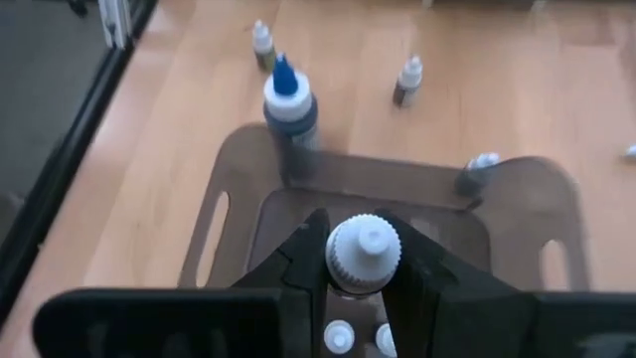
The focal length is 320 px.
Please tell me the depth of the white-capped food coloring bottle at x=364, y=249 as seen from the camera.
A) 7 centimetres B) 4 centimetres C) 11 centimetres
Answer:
A)
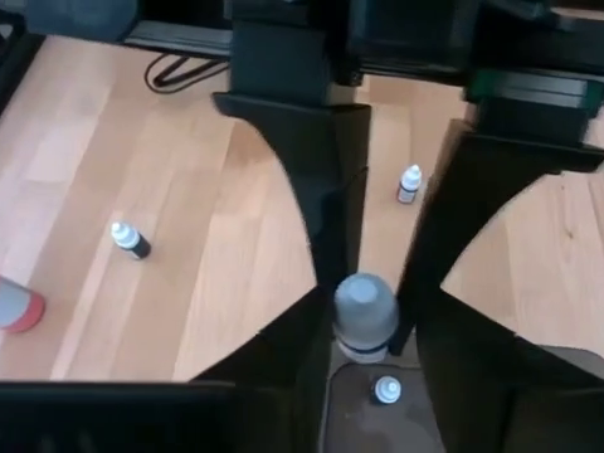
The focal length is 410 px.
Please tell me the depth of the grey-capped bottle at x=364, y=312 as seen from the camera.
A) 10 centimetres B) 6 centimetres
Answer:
A)
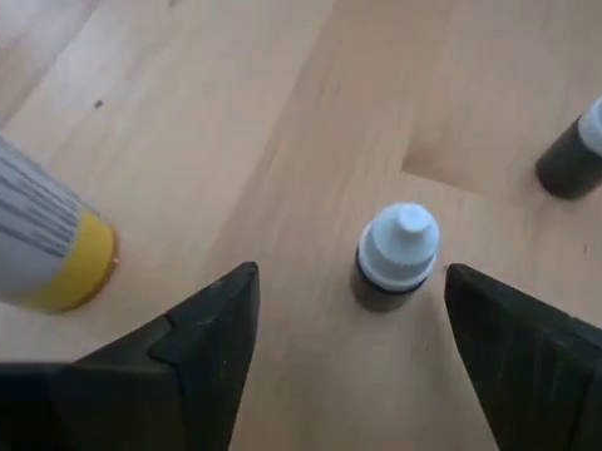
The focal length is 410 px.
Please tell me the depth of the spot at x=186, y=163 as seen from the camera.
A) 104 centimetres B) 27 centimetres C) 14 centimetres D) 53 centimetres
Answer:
C)
